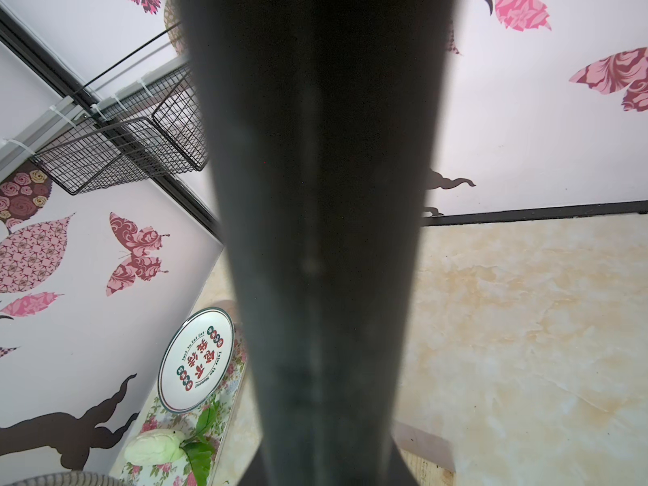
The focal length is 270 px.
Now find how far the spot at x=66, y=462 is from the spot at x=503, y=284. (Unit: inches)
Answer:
34.2 inches or so.
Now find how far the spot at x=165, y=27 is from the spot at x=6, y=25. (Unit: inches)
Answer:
10.9 inches or so.
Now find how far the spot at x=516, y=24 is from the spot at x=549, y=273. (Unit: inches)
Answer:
13.1 inches or so.
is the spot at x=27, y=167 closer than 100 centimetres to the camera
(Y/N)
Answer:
Y
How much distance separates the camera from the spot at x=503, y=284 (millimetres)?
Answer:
444 millimetres or so.
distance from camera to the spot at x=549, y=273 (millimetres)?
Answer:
About 425 millimetres from the camera.
